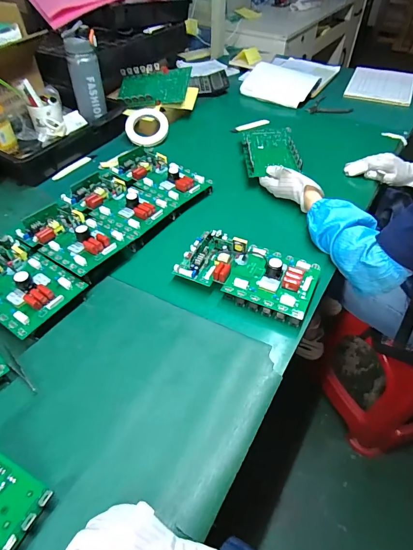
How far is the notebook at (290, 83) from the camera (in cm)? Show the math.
Edge pixels: (239, 91), (339, 66)
Real size ≈ 36.6 cm
Size in the image = √((339 - 239)² + (91 - 66)²) = 103 px
Focal length ≈ 340 px
Distance from the camera = focal length · real size / size in the image = 340 · 36.6 / 103 = 120.8 cm
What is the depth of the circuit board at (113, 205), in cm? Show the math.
Edge pixels: (62, 195), (168, 215)
Real size ≈ 22.0 cm
Size in the image = √((168 - 62)² + (215 - 195)²) = 108 px
Distance from the camera = focal length · real size / size in the image = 340 · 22.0 / 108 = 69.3 cm
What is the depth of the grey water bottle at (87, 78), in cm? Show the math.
Edge pixels: (76, 22), (93, 122)
Real size ≈ 26.0 cm
Size in the image = √((93 - 76)² + (122 - 22)²) = 101 px
Distance from the camera = focal length · real size / size in the image = 340 · 26.0 / 101 = 87.5 cm
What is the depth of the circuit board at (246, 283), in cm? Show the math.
Edge pixels: (184, 252), (311, 297)
Real size ≈ 23.2 cm
Size in the image = √((311 - 184)² + (297 - 252)²) = 135 px
Distance from the camera = focal length · real size / size in the image = 340 · 23.2 / 135 = 58.4 cm
